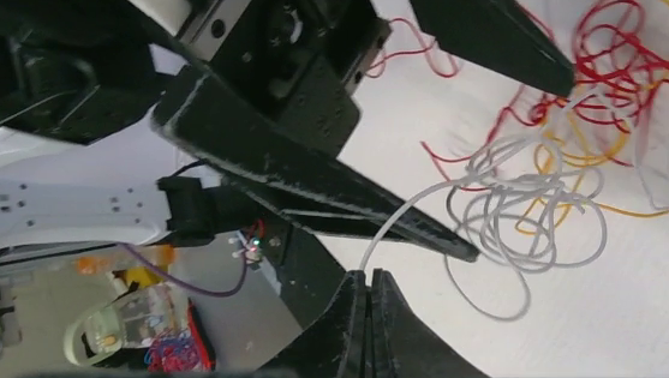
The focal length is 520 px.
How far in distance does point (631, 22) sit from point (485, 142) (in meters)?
0.12

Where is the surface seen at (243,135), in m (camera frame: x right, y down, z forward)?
(-0.028, -0.017, 0.166)

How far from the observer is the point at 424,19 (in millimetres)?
228

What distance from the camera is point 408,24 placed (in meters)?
0.43

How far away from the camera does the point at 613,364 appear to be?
309 mm

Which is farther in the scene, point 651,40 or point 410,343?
point 651,40

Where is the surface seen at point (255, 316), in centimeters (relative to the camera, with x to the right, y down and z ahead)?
(-11.6, 19.0, 77.2)

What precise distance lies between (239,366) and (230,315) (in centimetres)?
8.8

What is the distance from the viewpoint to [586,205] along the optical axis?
31.4 cm

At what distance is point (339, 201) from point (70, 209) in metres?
0.44

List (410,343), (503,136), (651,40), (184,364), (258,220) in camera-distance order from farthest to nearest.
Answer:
(184,364)
(258,220)
(503,136)
(651,40)
(410,343)

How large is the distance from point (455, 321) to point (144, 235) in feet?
1.25

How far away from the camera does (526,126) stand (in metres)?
0.34

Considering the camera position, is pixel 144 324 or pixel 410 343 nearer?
pixel 410 343

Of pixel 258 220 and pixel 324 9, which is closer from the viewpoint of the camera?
pixel 324 9

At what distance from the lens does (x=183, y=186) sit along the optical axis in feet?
2.27

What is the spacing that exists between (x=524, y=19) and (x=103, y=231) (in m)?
0.51

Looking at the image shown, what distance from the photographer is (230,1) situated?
0.17 meters

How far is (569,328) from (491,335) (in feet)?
0.23

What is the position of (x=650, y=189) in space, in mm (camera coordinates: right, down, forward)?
(180, 0, 281)

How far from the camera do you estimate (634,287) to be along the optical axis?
0.29 meters

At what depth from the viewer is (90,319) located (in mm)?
966

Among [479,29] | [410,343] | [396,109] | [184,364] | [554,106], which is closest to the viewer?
[410,343]
